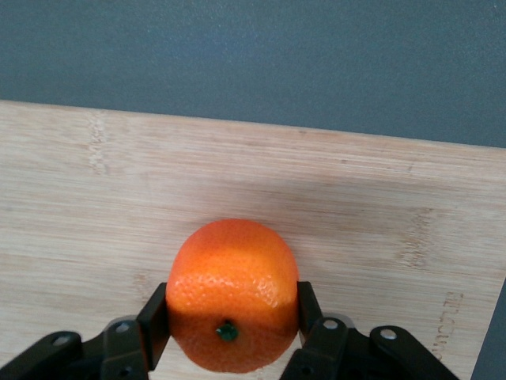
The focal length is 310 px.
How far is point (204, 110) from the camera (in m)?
0.171
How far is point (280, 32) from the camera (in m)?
0.160
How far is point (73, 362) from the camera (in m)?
0.102
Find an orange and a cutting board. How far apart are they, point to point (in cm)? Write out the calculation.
Orange: at (231, 294), depth: about 12.5 cm
Cutting board: at (392, 223), depth: about 17.0 cm
Difference in the image plane: about 9.0 cm
Depth difference = 17.0 - 12.5 = 4.5 cm
Straight-line distance = sqrt(difference in the image plane^2 + depth difference^2) = sqrt(9.0^2 + 4.5^2) = 10.1 cm
